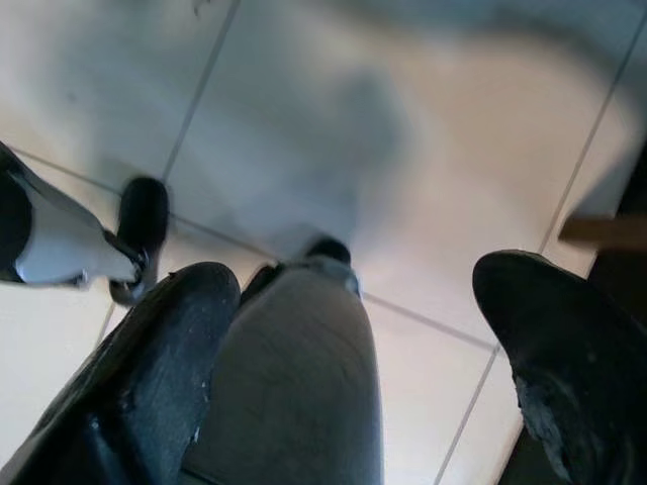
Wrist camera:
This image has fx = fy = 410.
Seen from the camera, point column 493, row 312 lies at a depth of 0.09 m.
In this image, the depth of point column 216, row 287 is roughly 0.09 m.
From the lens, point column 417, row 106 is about 0.62 m away.
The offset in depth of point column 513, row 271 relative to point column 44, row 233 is -0.25 m.
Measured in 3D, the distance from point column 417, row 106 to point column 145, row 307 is 0.61 m.
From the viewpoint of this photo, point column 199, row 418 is 0.08 m away.
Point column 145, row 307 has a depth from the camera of 0.07 m.
